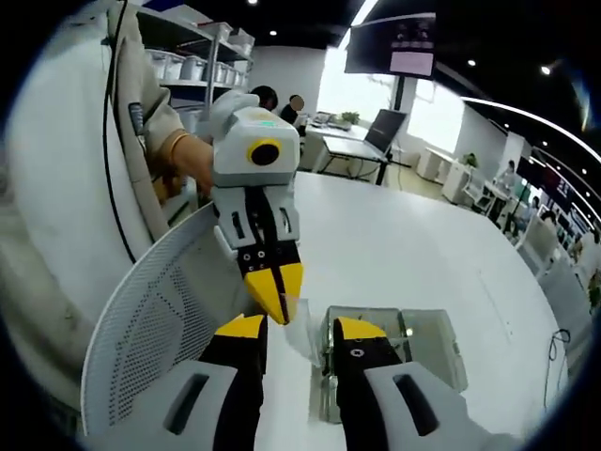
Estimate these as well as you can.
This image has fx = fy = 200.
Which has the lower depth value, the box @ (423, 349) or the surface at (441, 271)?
box @ (423, 349)
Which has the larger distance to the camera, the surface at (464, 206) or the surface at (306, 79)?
surface at (306, 79)
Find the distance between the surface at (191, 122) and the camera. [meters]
1.435
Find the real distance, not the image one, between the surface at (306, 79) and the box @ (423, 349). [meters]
4.960
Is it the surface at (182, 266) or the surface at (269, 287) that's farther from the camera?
surface at (182, 266)
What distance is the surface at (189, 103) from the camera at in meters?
1.674
